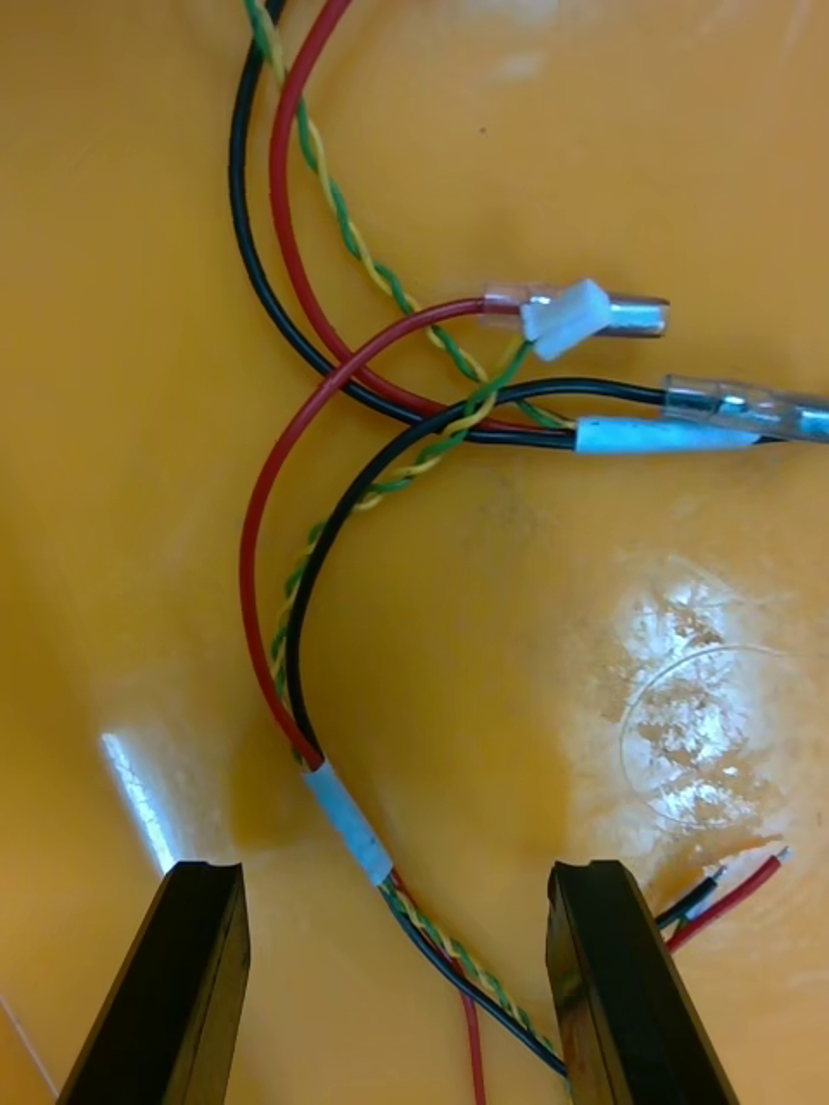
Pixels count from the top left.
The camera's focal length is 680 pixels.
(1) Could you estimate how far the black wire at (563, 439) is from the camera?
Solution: I'd say 8.7cm.
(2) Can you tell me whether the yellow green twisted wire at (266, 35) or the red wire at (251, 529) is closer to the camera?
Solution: The yellow green twisted wire is closer to the camera.
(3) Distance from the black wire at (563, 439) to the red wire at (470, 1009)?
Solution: I get 10.4cm.
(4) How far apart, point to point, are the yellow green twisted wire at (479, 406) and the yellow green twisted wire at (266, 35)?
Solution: About 4.5cm.
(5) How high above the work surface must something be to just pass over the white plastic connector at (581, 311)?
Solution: Its top is 1.6cm up.
